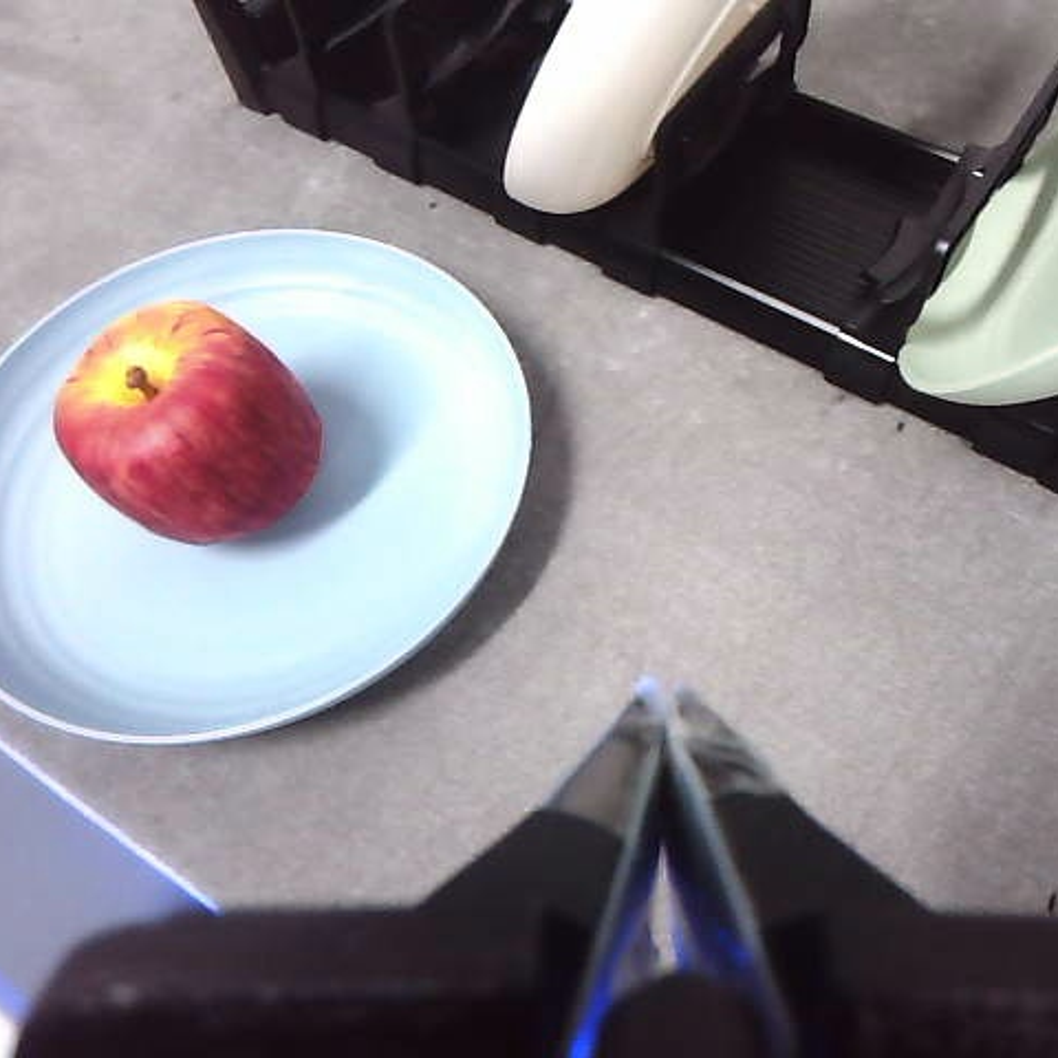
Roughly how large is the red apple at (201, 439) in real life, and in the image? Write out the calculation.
Physical span ≈ 7.6 cm
Edge pixels: (98, 336), (278, 516)
Span in the image = sqrt((278 - 98)^2 + (516 - 336)^2) = 255 px
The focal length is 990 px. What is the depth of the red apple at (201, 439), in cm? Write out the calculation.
Distance from the camera = focal length * physical span / span in the image = 990 * 7.6 / 255 = 29.5 cm
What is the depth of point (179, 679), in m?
0.31
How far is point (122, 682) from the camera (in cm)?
31.2
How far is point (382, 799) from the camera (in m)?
0.30
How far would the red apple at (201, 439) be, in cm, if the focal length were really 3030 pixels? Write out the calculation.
Distance from the camera = focal length * physical span / span in the image = 3030 * 7.6 / 255 = 90.3 cm
